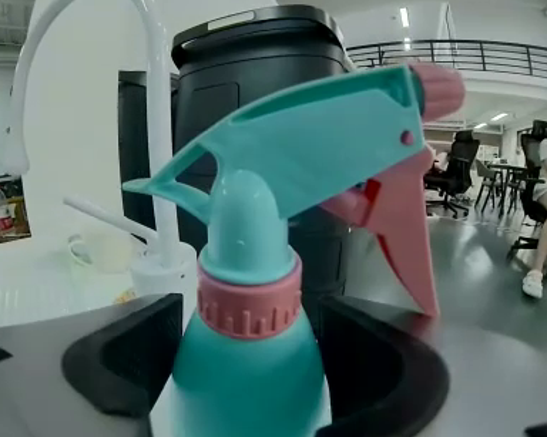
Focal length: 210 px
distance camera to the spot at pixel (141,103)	70 cm
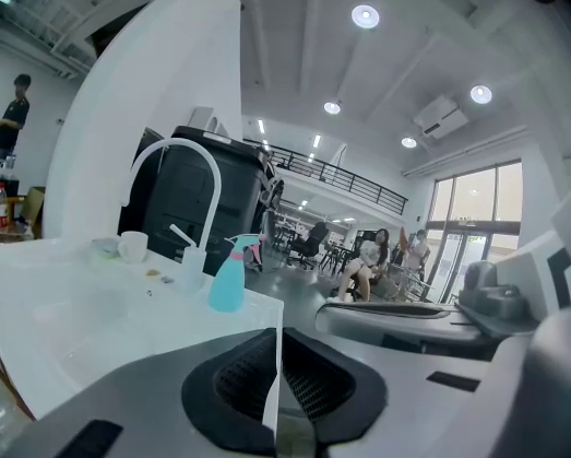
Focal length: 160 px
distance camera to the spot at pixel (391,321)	7 cm
